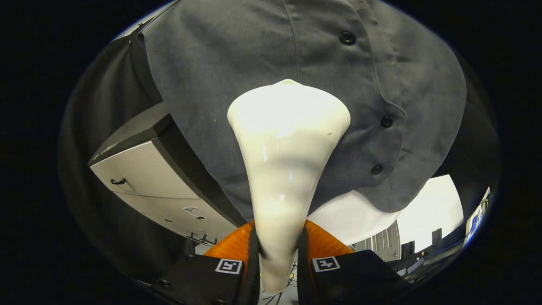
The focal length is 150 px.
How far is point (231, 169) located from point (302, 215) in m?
0.096

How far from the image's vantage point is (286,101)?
4.38 inches

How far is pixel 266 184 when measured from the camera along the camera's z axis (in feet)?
0.361

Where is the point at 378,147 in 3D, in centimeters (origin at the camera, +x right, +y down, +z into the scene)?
(11.8, -0.8, 13.8)

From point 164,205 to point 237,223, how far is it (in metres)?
0.208

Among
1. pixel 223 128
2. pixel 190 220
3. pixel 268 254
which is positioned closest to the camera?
pixel 268 254

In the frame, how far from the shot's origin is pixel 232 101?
0.130 m

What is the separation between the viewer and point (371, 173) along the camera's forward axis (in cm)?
16.1

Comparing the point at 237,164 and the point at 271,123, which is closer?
the point at 271,123

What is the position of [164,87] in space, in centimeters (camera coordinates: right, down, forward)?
(-10.0, -7.1, 10.2)

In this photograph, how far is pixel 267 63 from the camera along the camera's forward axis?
4.44 inches

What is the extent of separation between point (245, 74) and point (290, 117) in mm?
64

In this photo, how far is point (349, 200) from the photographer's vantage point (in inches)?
8.06

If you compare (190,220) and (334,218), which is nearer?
(334,218)

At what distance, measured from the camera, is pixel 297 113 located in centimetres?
11.0

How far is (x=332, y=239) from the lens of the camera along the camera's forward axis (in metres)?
0.086

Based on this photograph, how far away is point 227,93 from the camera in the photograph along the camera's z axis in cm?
12.5

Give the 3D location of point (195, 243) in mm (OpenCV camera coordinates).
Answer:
(-696, 919, 1001)

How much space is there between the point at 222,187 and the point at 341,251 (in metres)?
0.157

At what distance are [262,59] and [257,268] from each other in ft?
0.576

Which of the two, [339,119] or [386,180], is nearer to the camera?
[339,119]

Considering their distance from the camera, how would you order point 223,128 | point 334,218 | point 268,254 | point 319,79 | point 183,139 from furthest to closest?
point 334,218
point 183,139
point 223,128
point 319,79
point 268,254

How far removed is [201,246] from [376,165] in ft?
4.790
